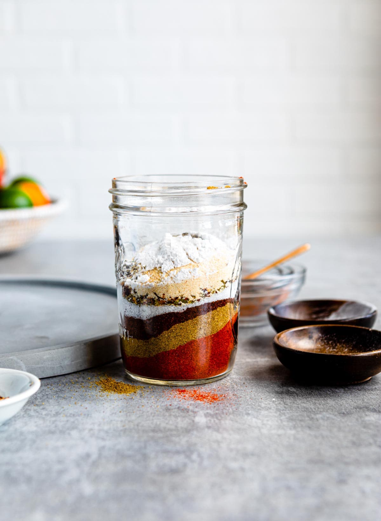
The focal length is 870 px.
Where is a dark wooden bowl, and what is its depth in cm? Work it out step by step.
Location: (321, 313)
Endpoints: (267, 314), (376, 311)
Size in the image = sqrt((376 - 267)**2 + (314 - 311)**2) = 109 px
Actual size ~ 7.7 cm
Distance from the camera = focal length * actual size / size in the image = 870 * 7.7 / 109 = 61.5 cm
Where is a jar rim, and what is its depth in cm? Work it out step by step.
Location: (176, 183)
Endpoints: (112, 184), (246, 183)
Size in the image = sqrt((246 - 112)**2 + (184 - 183)**2) = 134 px
Actual size ~ 8.1 cm
Distance from the camera = focal length * actual size / size in the image = 870 * 8.1 / 134 = 52.6 cm
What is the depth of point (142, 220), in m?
0.526
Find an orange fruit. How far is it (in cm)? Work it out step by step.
Location: (31, 190)
Endpoints: (16, 179), (48, 202)
Size in the image = sqrt((48 - 16)**2 + (202 - 179)**2) = 39 px
Actual size ~ 4.4 cm
Distance from the camera = focal length * actual size / size in the image = 870 * 4.4 / 39 = 98.2 cm
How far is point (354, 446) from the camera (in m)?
0.456
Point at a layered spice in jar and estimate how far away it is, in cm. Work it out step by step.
Location: (178, 275)
Endpoints: (177, 177), (178, 383)
Size in the image = sqrt((178 - 177)**2 + (383 - 177)**2) = 206 px
Actual size ~ 12.4 cm
Distance from the camera = focal length * actual size / size in the image = 870 * 12.4 / 206 = 52.4 cm
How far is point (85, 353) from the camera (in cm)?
55.0
